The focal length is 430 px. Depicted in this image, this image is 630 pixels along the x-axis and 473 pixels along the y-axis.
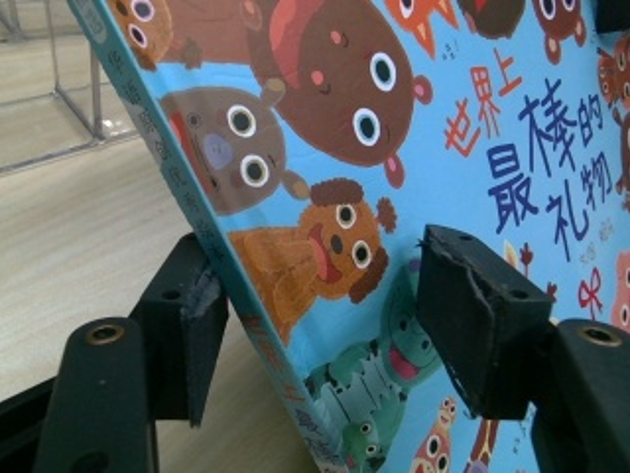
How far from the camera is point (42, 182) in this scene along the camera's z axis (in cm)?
20.0

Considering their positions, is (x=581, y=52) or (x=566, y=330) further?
(x=581, y=52)

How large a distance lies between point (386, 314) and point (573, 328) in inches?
1.53

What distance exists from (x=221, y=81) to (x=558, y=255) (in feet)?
0.499

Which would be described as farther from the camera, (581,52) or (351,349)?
(581,52)

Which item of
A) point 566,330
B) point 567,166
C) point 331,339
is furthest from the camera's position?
point 567,166

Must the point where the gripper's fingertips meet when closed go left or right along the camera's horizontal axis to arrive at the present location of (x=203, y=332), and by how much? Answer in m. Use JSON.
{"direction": "left", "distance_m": 0.022}

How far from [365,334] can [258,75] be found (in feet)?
0.191

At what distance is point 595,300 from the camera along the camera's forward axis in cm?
19.2

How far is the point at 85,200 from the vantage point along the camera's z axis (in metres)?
0.202

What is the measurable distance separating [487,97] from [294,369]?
0.351ft

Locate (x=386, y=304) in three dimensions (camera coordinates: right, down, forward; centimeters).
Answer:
(1.6, 1.6, 9.9)

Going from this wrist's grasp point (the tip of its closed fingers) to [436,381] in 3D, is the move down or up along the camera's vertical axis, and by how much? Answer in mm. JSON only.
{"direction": "down", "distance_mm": 29}

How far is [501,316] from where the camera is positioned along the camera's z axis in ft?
0.232

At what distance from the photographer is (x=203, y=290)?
0.254ft

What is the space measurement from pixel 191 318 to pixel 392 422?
0.056 meters

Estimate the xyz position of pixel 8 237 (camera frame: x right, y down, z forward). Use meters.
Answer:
(-0.134, 0.000, 0.178)

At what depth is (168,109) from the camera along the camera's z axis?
0.071 meters

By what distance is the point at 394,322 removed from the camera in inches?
3.96

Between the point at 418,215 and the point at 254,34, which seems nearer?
the point at 254,34

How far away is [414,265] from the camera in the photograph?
0.105 metres

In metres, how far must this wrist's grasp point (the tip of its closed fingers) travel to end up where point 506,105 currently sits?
0.090

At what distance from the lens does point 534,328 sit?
71mm

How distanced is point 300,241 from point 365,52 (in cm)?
4.6

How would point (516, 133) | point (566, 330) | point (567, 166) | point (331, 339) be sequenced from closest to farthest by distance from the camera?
point (566, 330) → point (331, 339) → point (516, 133) → point (567, 166)

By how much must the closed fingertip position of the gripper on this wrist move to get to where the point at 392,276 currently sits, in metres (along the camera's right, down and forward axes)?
(0.015, 0.002, -0.014)

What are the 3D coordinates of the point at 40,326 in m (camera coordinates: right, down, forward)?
(-0.109, 0.035, 0.162)
